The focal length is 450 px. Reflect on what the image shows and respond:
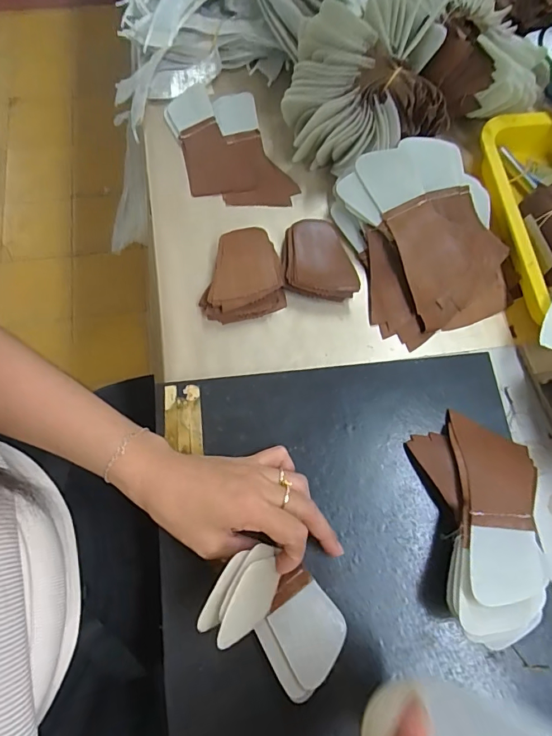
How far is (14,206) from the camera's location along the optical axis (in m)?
1.33

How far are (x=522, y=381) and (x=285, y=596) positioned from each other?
0.30 metres

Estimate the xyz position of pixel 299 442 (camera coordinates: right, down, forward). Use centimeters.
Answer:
(2.0, 6.4, 38.0)

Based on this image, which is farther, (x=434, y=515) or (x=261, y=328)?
(x=261, y=328)

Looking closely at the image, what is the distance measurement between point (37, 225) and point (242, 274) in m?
1.16

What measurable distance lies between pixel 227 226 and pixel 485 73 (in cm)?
29.3

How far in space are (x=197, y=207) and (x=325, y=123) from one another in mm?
156

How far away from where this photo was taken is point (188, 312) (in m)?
0.44

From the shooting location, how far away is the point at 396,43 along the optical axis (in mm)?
462

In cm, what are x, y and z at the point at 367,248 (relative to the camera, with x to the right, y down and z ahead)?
(9.2, -12.1, 45.1)

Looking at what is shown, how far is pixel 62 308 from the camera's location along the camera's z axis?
1234mm

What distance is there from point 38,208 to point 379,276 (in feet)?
4.19

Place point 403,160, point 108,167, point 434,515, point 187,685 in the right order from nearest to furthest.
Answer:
point 187,685 → point 434,515 → point 403,160 → point 108,167

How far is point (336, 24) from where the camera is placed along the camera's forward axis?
442 millimetres

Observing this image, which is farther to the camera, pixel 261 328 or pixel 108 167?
pixel 108 167

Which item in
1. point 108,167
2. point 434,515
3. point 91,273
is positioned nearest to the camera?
point 434,515

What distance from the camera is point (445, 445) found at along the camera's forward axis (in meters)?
0.38

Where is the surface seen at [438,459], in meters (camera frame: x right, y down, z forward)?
(0.134, 0.076, 0.369)

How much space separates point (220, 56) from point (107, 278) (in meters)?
0.83

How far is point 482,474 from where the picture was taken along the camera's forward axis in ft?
1.16

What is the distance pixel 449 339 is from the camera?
44.0cm

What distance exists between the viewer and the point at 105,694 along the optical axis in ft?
1.26

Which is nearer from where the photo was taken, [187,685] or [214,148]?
[187,685]
